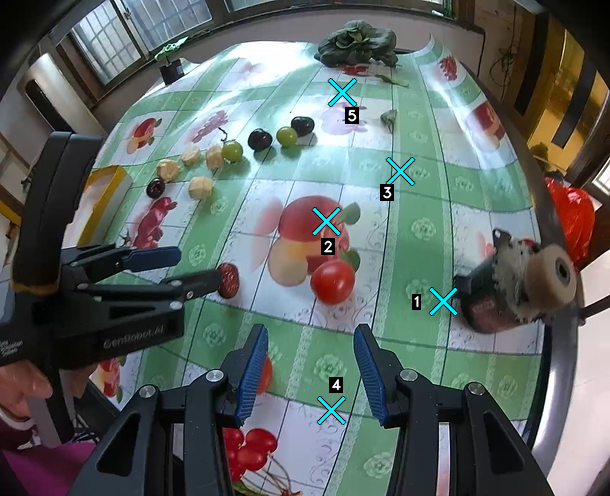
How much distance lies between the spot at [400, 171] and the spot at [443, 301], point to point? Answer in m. about 0.134 meters
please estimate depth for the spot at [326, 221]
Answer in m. about 0.203 meters
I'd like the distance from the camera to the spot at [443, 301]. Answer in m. about 0.160 meters
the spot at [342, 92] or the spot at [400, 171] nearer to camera the spot at [400, 171]
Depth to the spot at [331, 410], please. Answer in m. about 0.146 meters
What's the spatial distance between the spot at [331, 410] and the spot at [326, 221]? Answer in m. about 0.154 meters
